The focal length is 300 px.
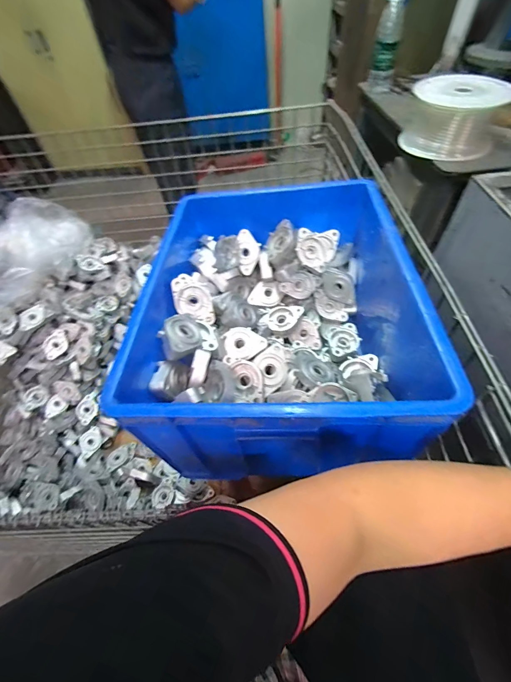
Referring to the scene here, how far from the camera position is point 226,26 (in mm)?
1904

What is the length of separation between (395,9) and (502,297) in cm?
160.2

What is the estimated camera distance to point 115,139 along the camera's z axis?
0.974 metres

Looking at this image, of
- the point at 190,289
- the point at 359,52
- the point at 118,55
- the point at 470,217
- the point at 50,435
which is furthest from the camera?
the point at 359,52

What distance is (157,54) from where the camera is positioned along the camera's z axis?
1218 millimetres

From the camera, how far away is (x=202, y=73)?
1.995m

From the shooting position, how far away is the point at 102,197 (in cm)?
110.0

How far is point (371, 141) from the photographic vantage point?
1.522 meters

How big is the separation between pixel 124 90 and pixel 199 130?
2.299ft

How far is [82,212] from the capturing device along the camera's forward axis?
1.099m

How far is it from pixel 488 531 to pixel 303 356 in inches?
13.93

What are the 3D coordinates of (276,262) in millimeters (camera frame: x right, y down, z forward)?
(47, -177, 679)

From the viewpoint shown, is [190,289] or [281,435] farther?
[190,289]

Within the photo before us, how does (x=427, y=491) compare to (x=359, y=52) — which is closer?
(x=427, y=491)

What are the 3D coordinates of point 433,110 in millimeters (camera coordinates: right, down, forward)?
(623, -805, 1044)

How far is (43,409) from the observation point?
1029 mm

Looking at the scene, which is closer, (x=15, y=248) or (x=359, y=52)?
(x=15, y=248)

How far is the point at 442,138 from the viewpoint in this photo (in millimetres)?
1071

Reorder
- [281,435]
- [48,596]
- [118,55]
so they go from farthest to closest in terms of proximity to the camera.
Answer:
[118,55], [281,435], [48,596]

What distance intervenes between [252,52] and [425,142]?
1820mm

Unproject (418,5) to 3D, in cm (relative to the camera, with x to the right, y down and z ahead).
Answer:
(76.3, -156.5, 139.5)

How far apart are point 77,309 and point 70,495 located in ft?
1.971

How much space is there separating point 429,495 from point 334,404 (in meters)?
0.118
